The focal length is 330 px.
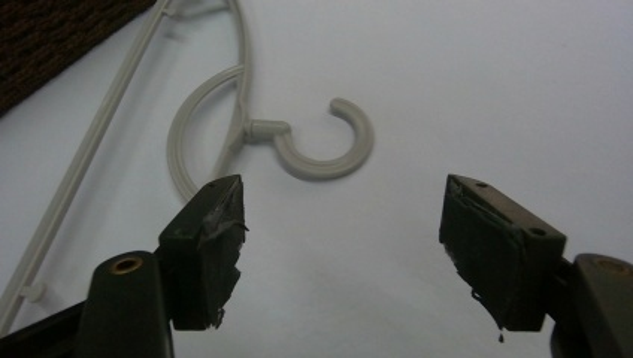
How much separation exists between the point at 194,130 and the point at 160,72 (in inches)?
2.99

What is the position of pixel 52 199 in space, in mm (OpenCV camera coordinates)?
(-173, 14, 212)

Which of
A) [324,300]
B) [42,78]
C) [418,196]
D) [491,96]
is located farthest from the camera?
[42,78]

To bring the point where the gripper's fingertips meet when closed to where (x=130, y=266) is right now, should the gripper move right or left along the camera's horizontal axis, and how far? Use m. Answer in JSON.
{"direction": "left", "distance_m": 0.048}

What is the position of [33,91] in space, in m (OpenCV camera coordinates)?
(-0.235, -0.073, 0.269)

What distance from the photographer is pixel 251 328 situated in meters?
0.163

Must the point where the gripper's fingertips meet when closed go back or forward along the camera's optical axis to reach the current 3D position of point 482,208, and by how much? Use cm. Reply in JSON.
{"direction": "back", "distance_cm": 3.0}

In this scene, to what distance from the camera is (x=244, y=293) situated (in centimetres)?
17.2

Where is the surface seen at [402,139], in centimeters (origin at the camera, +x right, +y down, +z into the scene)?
(5.6, -2.5, 21.0)

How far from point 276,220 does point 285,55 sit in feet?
0.460

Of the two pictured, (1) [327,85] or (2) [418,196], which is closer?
(2) [418,196]

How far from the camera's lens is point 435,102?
0.222 m

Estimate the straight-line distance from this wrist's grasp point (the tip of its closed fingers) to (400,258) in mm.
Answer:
80

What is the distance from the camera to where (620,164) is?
0.613 ft

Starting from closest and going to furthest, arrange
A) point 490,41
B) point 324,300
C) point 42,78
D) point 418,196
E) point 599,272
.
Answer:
point 599,272, point 324,300, point 418,196, point 490,41, point 42,78

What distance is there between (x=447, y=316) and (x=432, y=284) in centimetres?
1.6

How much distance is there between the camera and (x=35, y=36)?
0.252 m

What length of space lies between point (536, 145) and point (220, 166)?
0.648ft

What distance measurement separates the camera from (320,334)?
15.9cm

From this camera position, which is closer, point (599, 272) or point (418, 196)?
point (599, 272)

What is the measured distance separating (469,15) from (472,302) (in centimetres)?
22.4

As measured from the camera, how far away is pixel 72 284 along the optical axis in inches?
7.29

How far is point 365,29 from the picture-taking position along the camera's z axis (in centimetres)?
26.6

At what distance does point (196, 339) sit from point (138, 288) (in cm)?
12.2

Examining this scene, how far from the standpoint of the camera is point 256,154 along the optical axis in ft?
0.707

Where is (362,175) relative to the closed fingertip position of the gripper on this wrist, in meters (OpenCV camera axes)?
(0.019, -0.009, 0.087)
